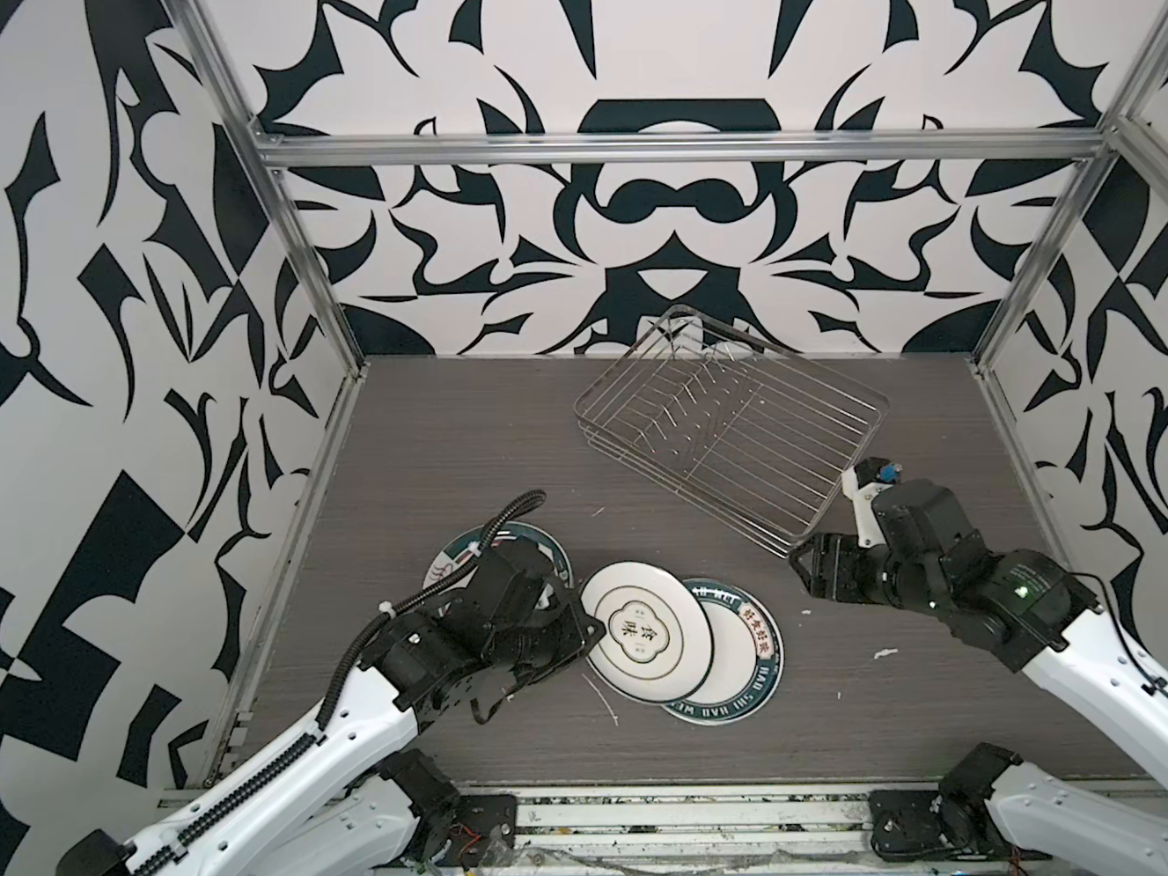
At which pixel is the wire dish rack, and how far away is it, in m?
(760, 437), 1.096 m
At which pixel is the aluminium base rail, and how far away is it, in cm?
(602, 834), 76.6 cm
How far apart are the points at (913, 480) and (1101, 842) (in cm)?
32.4
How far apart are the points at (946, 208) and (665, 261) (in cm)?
44.7
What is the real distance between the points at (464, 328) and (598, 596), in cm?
63.8
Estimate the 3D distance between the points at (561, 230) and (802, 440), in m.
0.517
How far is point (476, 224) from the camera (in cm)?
105.5
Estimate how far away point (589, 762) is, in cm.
80.6
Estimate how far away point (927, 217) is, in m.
1.055
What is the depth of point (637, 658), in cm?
76.7
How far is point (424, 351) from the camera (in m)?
1.249
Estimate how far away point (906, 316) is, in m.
1.208
